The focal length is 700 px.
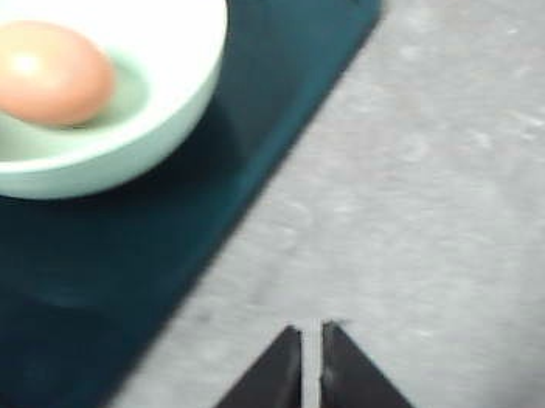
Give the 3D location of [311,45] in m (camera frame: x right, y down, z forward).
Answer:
(0.019, -0.076, 0.334)

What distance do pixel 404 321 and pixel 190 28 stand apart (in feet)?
0.482

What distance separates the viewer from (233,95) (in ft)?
1.051

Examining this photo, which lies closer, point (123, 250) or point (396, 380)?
point (396, 380)

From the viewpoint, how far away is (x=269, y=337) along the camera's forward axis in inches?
10.47

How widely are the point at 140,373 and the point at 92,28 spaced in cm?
15.5

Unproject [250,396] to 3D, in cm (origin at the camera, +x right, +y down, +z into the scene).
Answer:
(-0.3, 2.6, 9.8)

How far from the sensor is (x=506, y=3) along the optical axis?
0.350m

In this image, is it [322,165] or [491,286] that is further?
[322,165]

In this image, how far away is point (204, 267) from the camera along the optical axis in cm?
28.0

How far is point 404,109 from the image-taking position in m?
0.318

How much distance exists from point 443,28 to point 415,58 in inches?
0.98

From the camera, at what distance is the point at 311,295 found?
0.274 m

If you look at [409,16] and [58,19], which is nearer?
[58,19]

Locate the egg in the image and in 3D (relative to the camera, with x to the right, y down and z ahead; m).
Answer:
(41,72), at (-0.089, -0.051, 0.276)

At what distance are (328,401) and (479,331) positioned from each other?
0.588ft

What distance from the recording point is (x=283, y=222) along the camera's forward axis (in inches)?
11.44

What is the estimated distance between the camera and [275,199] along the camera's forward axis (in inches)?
11.66
